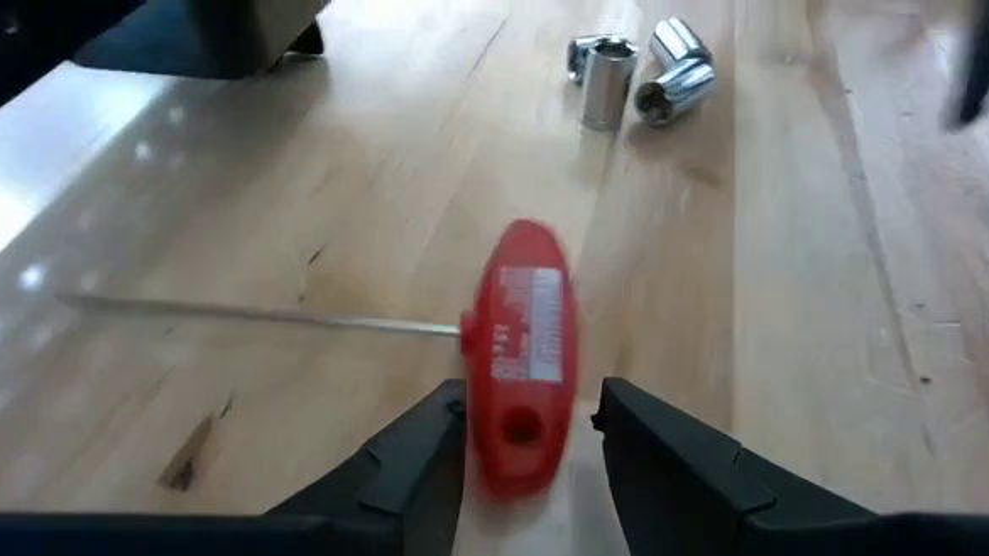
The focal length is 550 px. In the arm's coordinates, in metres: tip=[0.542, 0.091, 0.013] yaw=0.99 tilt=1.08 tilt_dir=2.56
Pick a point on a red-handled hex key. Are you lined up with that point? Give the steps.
Red-handled hex key: at (521, 347)
Spot straight below the gripper: (540, 404)
Error right in the picture ≈ -0.003 m
Error up in the picture ≈ 0.014 m
Picture right, in the arm's axes = (cos(yaw), sin(yaw)) = (cos(0.99), sin(0.99)) = (0.549, 0.836)
Picture up, in the arm's axes = (-sin(yaw), cos(yaw)) = (-0.836, 0.549)
Move = error right * picture right + error up * picture up = -0.003 * (0.549, 0.836) + 0.014 * (-0.836, 0.549) = (-0.013, 0.005) m
Target = tip + move = (0.542, 0.091) + (-0.013, 0.005) = (0.529, 0.096) m
Distance to move = sqrt((-0.013)^2 + 0.005^2) = 0.014 m
Lined up (within 0.02 m)? 0.014 < 0.02, so yes
